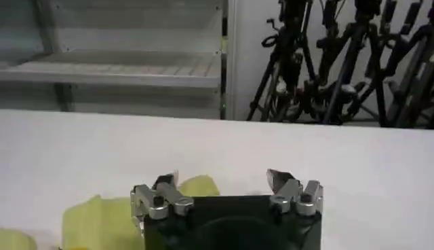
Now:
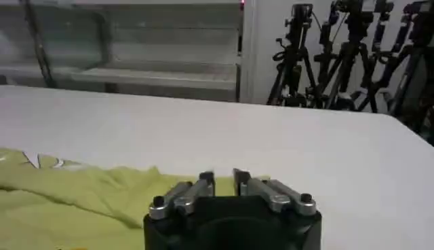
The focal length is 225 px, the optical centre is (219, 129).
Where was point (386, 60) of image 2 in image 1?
[393, 44]
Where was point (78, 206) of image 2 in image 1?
out of view
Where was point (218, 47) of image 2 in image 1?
[193, 32]
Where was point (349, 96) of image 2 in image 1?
[353, 89]
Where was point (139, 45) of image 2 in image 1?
[92, 30]
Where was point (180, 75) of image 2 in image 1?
[146, 70]
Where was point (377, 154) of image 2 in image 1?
out of view
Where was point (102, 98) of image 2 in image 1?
[7, 121]
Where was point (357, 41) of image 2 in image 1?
[367, 22]
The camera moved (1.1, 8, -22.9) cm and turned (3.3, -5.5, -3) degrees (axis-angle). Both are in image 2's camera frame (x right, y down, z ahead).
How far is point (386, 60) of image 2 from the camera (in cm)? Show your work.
Same point in image 1: (393, 44)
Lens distortion: small
Corrected for the turn = (393, 44) rotated by (-3.3, 5.5, 3) degrees = (431, 62)
Disparity in x = 431 − 386 = 45 px
Pixels from centre = 431 − 219 = 212 px
Depth = (focal length × move right − pixels from centre × move ahead) ÷ disparity = (225 × 1.1 − 212 × (-22.9)) ÷ 45 = (247.5 − (-4854.8)) ÷ 45 = 5102.3 ÷ 45 = 113.4 cm
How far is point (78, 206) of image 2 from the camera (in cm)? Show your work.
Same point in image 1: out of view, so can't triangulate
Depth by eye ≈ 27.3 cm
